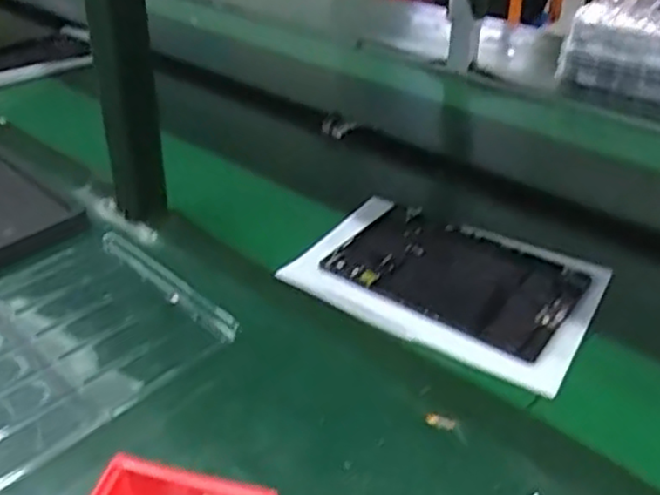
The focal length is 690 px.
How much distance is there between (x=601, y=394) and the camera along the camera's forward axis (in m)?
0.569

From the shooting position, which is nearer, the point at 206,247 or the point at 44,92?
the point at 206,247

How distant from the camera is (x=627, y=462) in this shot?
0.519m

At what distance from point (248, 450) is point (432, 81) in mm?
1018

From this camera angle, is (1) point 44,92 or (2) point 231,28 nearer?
(1) point 44,92

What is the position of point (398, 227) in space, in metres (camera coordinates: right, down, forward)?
(0.079, -0.024, 0.786)

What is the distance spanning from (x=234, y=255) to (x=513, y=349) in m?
0.300

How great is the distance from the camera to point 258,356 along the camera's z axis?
24.05 inches

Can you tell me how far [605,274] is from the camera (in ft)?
2.364

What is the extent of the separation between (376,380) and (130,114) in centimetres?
40.4

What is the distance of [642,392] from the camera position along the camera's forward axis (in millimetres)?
565

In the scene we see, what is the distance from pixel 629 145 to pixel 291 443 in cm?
94.7

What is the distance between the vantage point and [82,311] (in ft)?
2.142

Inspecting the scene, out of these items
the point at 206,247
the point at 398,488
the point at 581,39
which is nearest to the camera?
the point at 398,488

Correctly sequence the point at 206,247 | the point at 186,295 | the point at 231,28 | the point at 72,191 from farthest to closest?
the point at 231,28 > the point at 72,191 > the point at 206,247 > the point at 186,295

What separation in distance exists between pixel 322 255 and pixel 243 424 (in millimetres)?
233

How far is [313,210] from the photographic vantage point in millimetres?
890

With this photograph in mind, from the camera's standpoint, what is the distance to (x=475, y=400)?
56.7 centimetres

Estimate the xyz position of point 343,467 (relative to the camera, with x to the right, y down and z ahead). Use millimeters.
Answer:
(10, 159, 517)

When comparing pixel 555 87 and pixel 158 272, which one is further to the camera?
pixel 555 87

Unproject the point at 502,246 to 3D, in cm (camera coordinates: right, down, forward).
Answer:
(19.1, -0.2, 76.3)

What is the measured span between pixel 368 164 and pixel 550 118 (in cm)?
47.3

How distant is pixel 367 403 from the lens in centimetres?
56.2
